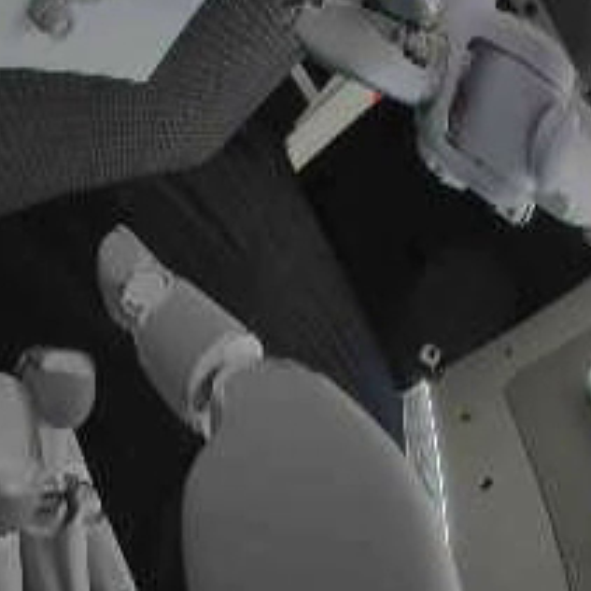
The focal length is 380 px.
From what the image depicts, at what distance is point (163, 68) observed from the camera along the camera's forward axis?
335 millimetres

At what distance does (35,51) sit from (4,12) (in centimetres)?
4.2

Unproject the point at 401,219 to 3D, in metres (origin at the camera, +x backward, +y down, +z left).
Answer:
(-3.083, -0.487, -0.855)

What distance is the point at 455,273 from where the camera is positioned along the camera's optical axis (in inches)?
125.00

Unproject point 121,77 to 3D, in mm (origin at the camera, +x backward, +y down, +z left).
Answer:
(-286, -156, 133)

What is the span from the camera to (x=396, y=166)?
289.6 centimetres

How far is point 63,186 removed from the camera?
0.342 metres

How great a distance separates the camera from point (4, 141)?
0.686 feet

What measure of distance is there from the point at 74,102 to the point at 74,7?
9.0 centimetres

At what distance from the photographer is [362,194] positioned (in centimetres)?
304.6

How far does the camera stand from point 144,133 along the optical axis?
16.54 inches

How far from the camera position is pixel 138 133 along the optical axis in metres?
0.407

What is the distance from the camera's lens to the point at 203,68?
0.408 metres

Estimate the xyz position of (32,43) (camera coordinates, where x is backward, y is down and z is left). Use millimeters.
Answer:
(-170, -129, 137)

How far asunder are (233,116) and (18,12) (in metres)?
0.532
